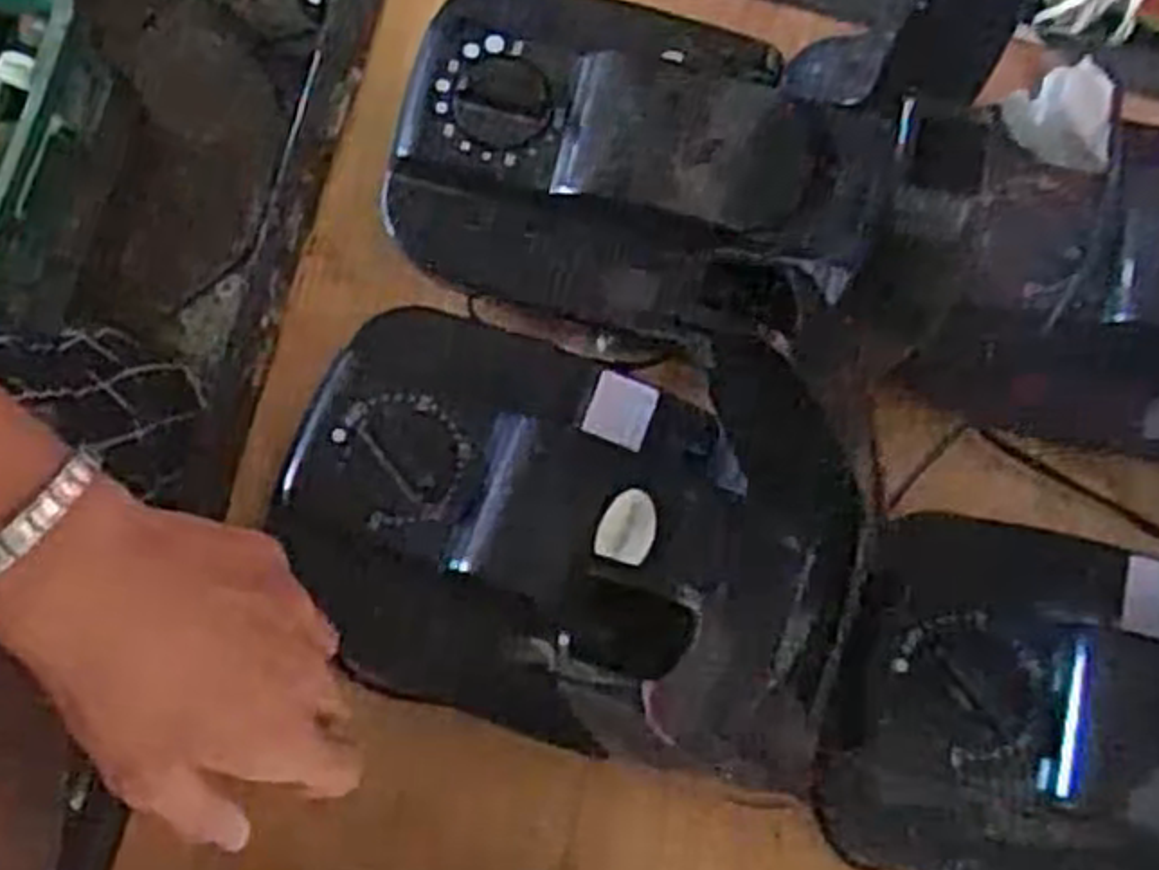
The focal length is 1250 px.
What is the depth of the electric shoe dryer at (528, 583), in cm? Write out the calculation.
Edge pixels: (278, 475), (852, 594)
Actual size ≈ 27.3 cm
Size in the image = sqrt((852 - 278)^2 + (594 - 475)^2) = 586 px
Distance from the camera = focal length * actual size / size in the image = 1250 * 27.3 / 586 = 58.2 cm
